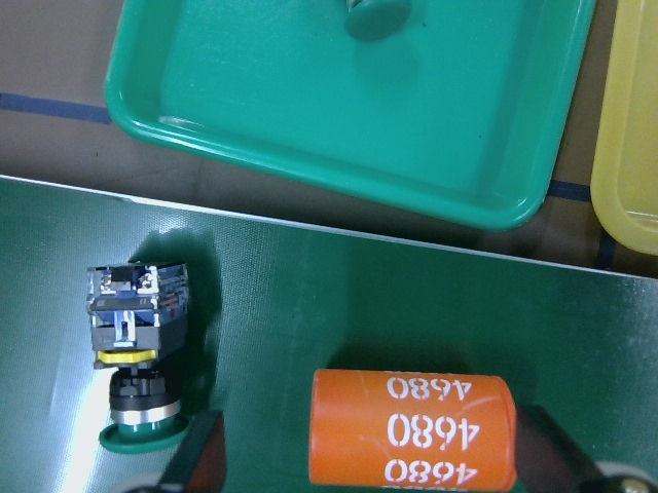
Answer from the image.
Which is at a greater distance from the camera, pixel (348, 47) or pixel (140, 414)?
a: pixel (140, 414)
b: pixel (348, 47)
b
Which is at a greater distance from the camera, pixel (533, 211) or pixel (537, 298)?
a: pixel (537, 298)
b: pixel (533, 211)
b
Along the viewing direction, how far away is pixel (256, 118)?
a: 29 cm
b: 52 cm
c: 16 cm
a
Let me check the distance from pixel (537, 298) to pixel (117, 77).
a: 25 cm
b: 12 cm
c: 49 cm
a
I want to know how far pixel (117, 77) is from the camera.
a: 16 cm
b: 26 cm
b
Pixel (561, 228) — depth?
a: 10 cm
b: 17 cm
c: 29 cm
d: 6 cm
c
